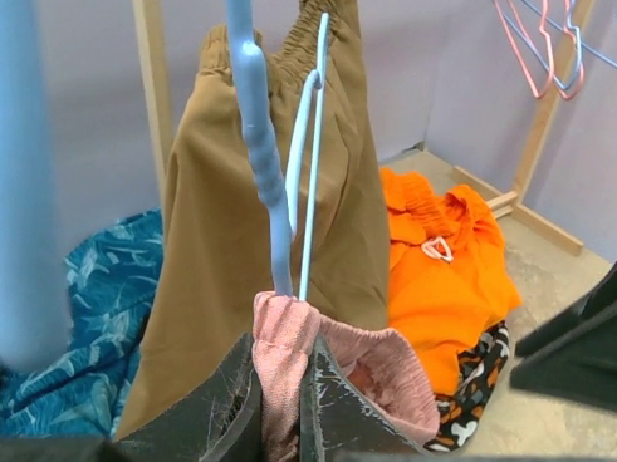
Query: Of the spot at column 419, row 340 and the spot at column 524, row 242, which is a longer way from the camera?
Result: For the spot at column 419, row 340 versus the spot at column 524, row 242, the deeper object is the spot at column 524, row 242.
Query: Of the spot at column 308, row 39 and the spot at column 390, row 152, which is a longer way from the camera?
Result: For the spot at column 308, row 39 versus the spot at column 390, row 152, the deeper object is the spot at column 390, row 152.
Query: Of the spot at column 532, row 122 and the spot at column 76, row 121, which is a longer way from the camera?
Result: For the spot at column 532, row 122 versus the spot at column 76, row 121, the deeper object is the spot at column 532, row 122.
Query: Please report the distance between the lens and the spot at column 360, row 134. (in centimeters)
Result: From where the picture was taken, the spot at column 360, row 134 is about 51.8 centimeters away.
Query: Distance from the spot at column 76, row 121 to the spot at column 419, row 340? (in centimeters)
Result: Measured point to point, the spot at column 419, row 340 and the spot at column 76, row 121 are 49.8 centimeters apart.
